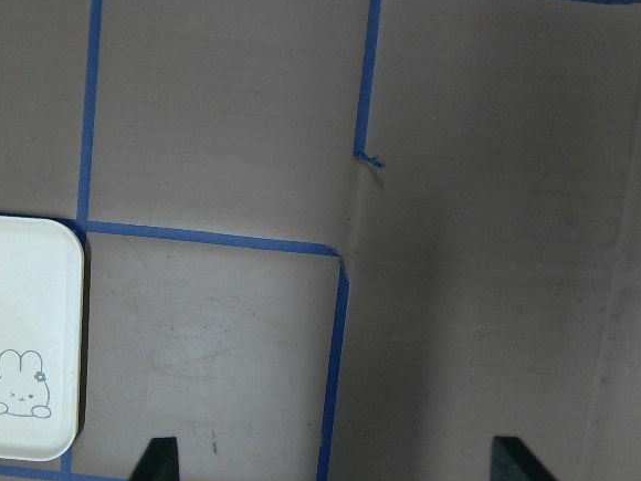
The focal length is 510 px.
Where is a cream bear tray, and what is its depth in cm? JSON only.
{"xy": [13, 283], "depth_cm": 46.5}
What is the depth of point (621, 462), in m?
0.47
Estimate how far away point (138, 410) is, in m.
0.48
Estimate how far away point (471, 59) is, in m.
0.44
